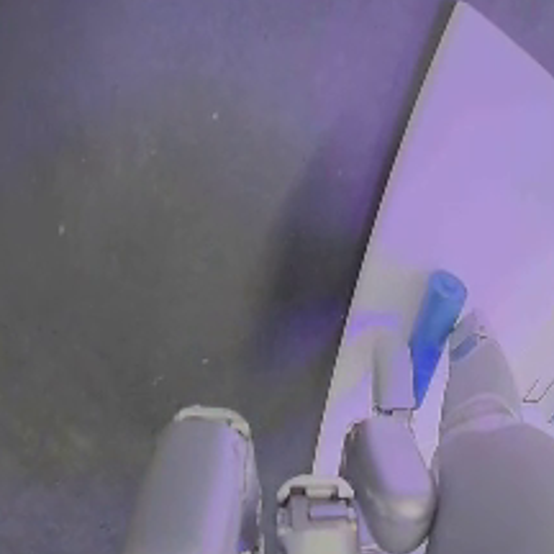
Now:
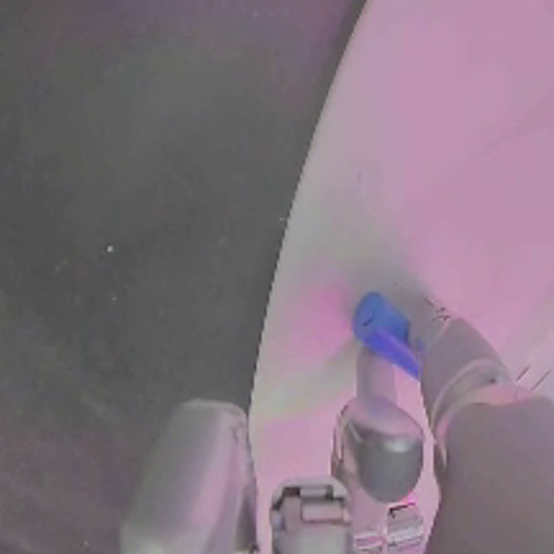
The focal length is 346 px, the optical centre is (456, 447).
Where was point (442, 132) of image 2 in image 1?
[464, 229]
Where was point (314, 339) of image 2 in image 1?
[370, 394]
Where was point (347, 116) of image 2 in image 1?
[395, 234]
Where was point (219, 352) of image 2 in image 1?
[292, 417]
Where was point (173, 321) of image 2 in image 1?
[255, 401]
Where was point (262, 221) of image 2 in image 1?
[329, 315]
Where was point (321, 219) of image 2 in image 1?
[377, 308]
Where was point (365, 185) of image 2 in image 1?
[409, 278]
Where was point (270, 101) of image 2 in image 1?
[334, 229]
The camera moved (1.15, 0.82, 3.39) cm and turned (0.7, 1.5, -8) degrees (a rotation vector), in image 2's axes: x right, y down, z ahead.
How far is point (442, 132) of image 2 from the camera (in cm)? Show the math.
Match in image 1: (464, 229)
Lens distortion: too large to triangulate
Depth ≈ 7.5 cm
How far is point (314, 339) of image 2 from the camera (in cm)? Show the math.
Match in image 1: (370, 394)
Lens distortion: too large to triangulate
Depth ≈ 11.4 cm
